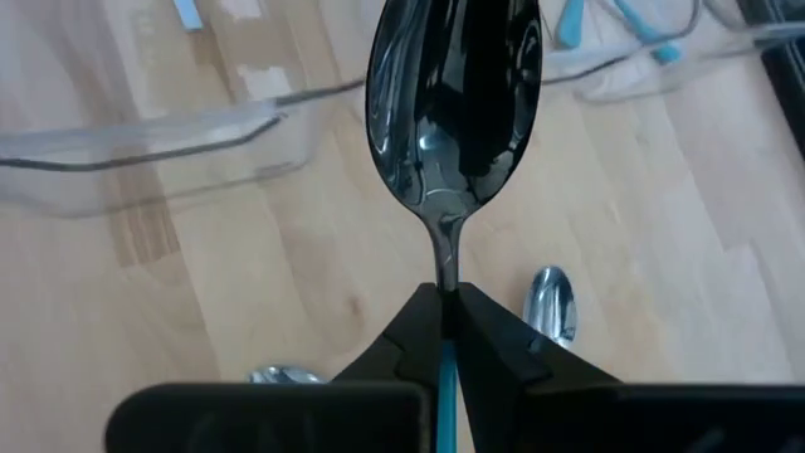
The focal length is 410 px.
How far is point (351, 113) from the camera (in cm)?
24.0
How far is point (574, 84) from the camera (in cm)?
30.4
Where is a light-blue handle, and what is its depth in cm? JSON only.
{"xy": [667, 54], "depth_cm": 34.7}
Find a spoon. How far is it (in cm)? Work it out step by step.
Position in the image: (457, 49)
Opposite edges: (368, 140), (525, 149)
Apparent span = √((525 - 368)² + (149 - 140)²) = 157 px
Real span ≈ 3.7 cm
Depth = focal length × real span / apparent span = 410 × 3.7 / 157 = 9.7 cm
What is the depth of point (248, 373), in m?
0.198
